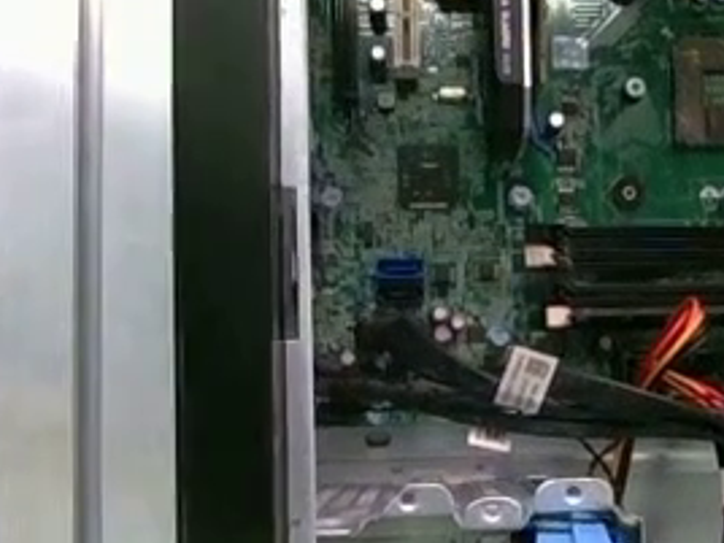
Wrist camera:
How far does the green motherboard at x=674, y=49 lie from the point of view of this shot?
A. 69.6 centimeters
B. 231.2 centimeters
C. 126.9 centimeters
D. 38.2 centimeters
D. 38.2 centimeters

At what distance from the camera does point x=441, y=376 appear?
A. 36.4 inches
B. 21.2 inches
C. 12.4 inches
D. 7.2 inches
C. 12.4 inches

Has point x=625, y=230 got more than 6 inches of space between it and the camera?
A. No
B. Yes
B. Yes

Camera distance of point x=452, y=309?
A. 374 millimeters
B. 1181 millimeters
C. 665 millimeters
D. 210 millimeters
A. 374 millimeters

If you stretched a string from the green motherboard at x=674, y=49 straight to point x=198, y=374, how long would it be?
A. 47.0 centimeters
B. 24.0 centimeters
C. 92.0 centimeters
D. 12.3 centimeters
B. 24.0 centimeters

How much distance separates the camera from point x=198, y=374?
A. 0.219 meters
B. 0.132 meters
A. 0.219 meters

